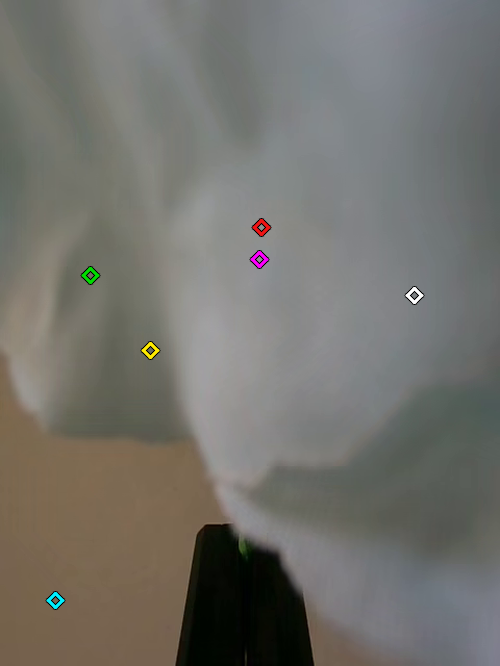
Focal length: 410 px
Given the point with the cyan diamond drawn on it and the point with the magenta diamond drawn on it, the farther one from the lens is the point with the cyan diamond drawn on it.
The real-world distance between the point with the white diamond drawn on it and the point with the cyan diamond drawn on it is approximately 0.237 meters.
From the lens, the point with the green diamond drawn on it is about 0.191 meters away.
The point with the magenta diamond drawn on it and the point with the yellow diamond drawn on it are 0.064 meters apart.
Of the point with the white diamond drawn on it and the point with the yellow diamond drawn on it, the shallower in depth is the point with the white diamond drawn on it.
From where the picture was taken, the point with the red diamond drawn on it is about 0.168 meters away.
